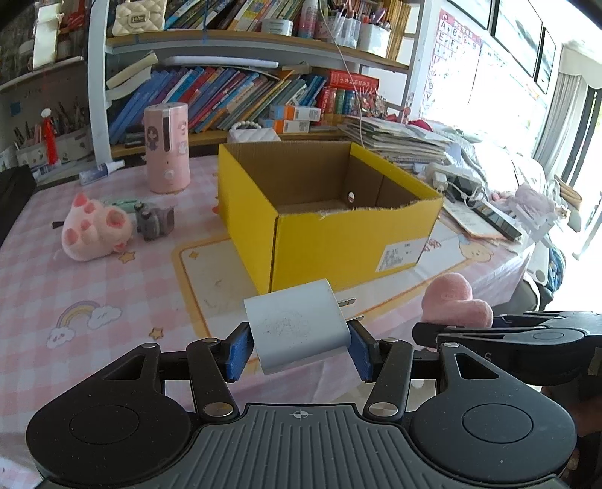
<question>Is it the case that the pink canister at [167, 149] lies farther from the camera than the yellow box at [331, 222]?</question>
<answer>yep</answer>
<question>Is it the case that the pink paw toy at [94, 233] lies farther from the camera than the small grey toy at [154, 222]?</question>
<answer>nope</answer>
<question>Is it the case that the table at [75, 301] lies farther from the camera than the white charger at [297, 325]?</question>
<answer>yep</answer>
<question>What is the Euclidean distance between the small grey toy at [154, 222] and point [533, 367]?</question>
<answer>0.420 m</answer>
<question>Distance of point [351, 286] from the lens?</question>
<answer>0.349 m</answer>
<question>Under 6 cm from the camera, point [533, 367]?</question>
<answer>nope</answer>
